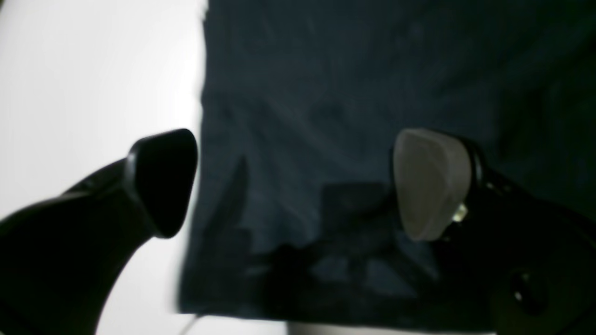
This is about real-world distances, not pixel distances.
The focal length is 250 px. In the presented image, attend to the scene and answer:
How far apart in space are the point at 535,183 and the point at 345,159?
9.0 centimetres

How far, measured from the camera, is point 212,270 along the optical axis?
162 mm

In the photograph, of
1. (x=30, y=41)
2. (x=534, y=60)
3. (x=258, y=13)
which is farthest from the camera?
(x=30, y=41)

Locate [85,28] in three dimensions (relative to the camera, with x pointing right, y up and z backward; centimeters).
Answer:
(-21.8, 14.3, -24.9)

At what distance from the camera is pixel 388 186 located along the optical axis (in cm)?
13.7

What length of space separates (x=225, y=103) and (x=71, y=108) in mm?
170

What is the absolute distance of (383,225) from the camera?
13.2 cm

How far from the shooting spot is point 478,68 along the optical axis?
0.13m

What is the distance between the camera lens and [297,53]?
0.17 metres

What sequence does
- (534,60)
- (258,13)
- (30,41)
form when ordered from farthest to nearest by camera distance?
(30,41) → (258,13) → (534,60)

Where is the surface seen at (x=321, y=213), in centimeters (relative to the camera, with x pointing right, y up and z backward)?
(1.1, -2.5, -14.6)

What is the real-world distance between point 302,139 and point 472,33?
0.358 feet

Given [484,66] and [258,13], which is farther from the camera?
[258,13]

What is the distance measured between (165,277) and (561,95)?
0.812ft

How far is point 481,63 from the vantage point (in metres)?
0.13

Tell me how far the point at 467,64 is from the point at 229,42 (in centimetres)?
15.7

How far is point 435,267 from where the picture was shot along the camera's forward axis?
0.406ft

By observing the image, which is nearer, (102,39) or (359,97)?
(359,97)

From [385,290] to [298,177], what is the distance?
0.08 meters

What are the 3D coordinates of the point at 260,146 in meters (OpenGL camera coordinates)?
(-0.028, 0.016, -0.169)

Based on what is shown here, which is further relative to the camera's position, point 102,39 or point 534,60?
point 102,39

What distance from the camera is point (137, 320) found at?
17.2 cm

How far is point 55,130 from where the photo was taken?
0.24 metres
